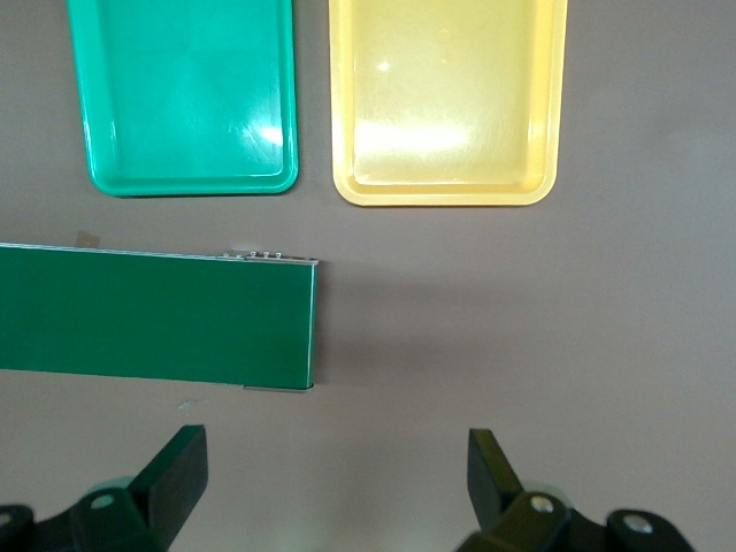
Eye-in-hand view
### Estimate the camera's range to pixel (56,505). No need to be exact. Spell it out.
Sixty-four centimetres

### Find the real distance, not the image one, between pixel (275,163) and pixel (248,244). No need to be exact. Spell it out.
Eleven centimetres

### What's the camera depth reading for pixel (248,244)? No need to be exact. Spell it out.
Fifty-seven centimetres

